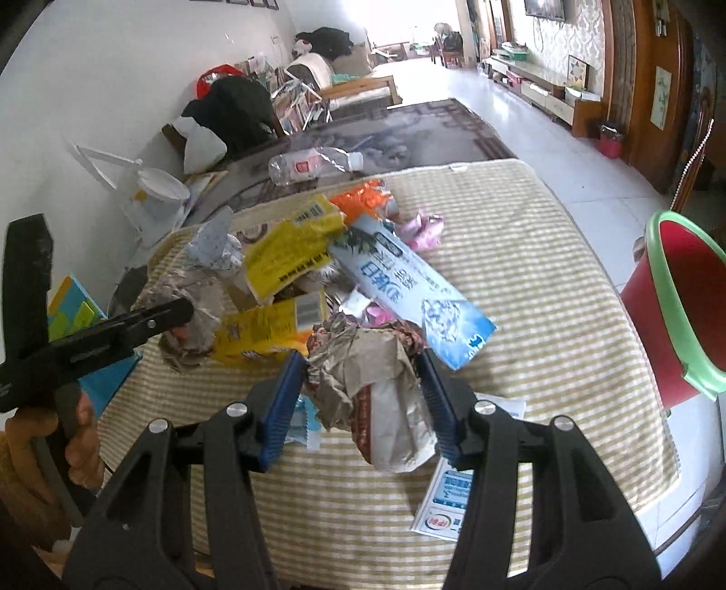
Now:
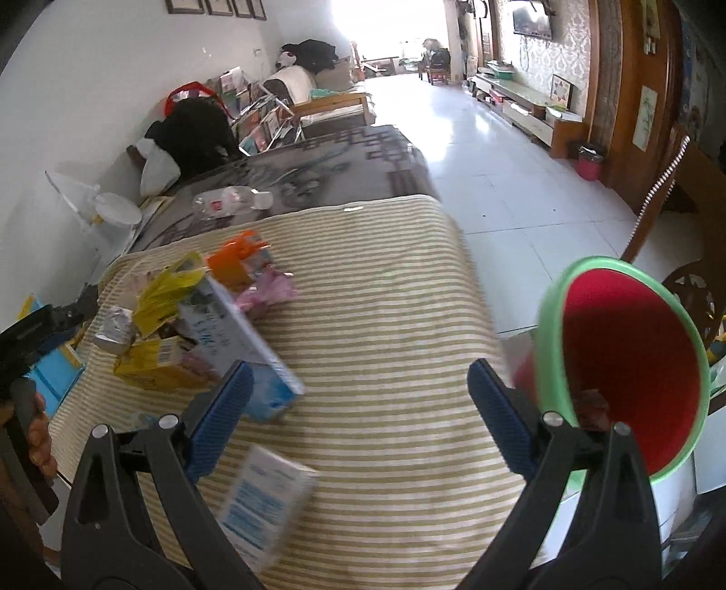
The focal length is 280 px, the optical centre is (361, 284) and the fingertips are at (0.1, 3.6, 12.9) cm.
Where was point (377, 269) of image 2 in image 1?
[505, 219]
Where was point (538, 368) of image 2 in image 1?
[660, 300]
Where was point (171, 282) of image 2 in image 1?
[297, 230]
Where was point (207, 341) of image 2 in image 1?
[383, 284]
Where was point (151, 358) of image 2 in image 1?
[282, 324]
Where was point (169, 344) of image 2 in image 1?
[310, 302]
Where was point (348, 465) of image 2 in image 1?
[537, 395]
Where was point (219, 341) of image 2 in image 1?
[400, 282]
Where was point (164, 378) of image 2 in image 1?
[294, 349]
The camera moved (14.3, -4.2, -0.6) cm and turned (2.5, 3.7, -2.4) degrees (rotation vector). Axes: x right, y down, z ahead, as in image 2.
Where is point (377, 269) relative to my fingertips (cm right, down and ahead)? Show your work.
Same point in image 1: (505, 219)
Lens distortion: too large to triangulate
Depth by eye ≈ 32.7 cm
Right of the camera = (x - centre x) · depth / focal length = (377 - 361) · 32.7 / 280 = 1.9 cm
Down from the camera = (y - centre y) · depth / focal length = (269 - 284) · 32.7 / 280 = -1.8 cm
Offset = (right, down, depth) - fingertips = (1.9, -1.8, 32.7) - (0.1, 3.6, 12.9) = (1.8, -5.4, 19.8) cm
Between the fingers? no
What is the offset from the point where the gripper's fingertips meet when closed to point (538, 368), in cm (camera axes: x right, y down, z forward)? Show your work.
Same point in image 1: (660, 300)
Lens distortion: too large to triangulate
Depth by eye ≈ 17.6 cm
Right of the camera ≈ 13.6 cm
Down from the camera ≈ 6.5 cm
Offset = (right, down, depth) - fingertips = (13.6, 6.5, 17.6) - (0.1, 3.6, 12.9) = (13.5, 2.9, 4.7) cm
Between the fingers? no
